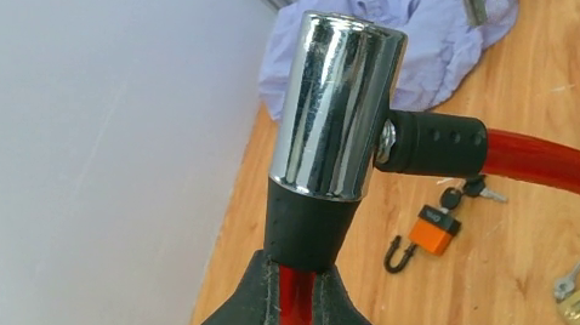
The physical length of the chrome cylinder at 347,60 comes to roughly 3.9 centimeters.
